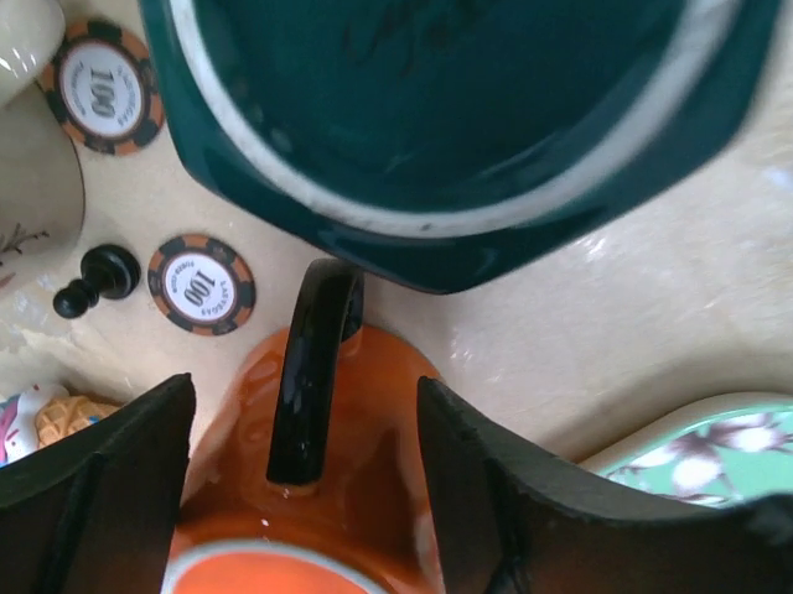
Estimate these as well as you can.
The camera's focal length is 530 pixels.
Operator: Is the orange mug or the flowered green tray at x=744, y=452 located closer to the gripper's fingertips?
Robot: The orange mug
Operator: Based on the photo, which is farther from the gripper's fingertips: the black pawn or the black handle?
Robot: The black pawn
